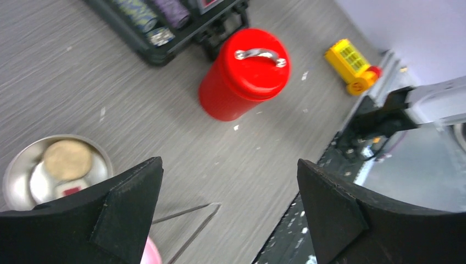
Q1. How far ahead along the tool axis is the small steel bowl at x=29, y=185 from the TCP? Round it. Don't use digits.
A1. Seven centimetres.

Q2. Is the gap between the fingertips and the pink plate at x=151, y=250 smaller than 59 centimetres? Write 1 for yes and 0 for no.
A2. 1

Q3. How far do the fingertips need to slide left or right to match up with the small steel bowl at x=29, y=185? Round it. Don't use digits.
A3. Left twenty-eight centimetres.

